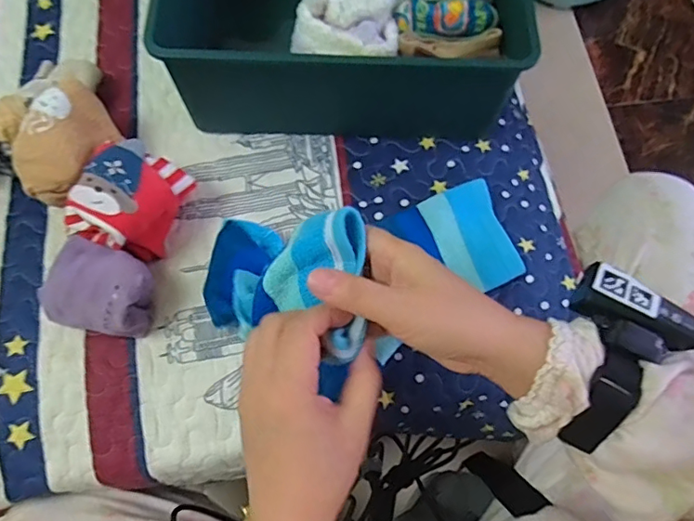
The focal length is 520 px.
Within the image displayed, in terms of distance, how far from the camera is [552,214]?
0.499 m

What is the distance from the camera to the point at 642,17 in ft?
3.795

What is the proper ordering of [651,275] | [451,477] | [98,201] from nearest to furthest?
[98,201] → [651,275] → [451,477]

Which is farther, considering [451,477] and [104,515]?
[451,477]

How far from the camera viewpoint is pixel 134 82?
52.9cm

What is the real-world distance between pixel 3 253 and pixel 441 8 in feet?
1.437

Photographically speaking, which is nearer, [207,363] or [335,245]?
[335,245]

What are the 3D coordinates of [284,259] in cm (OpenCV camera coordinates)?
(-3.9, 0.0, 33.2)

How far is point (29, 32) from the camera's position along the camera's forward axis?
556mm

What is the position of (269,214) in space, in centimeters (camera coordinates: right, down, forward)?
(-6.9, -4.2, 47.5)

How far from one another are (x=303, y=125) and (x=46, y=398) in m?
0.322

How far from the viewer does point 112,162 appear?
1.392ft

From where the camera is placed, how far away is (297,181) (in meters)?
0.487

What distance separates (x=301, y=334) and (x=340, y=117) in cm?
26.8

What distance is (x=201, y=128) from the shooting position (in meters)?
0.505

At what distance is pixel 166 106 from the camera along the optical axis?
0.520 meters

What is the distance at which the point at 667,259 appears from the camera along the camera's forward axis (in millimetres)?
449

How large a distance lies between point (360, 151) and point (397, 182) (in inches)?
1.87

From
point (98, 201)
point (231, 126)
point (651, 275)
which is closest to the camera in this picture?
point (98, 201)

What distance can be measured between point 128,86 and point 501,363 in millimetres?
448

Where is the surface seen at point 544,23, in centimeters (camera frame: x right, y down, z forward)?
(41.8, -50.0, 110.4)

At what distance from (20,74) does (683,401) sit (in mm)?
624

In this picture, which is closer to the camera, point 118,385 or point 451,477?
point 118,385
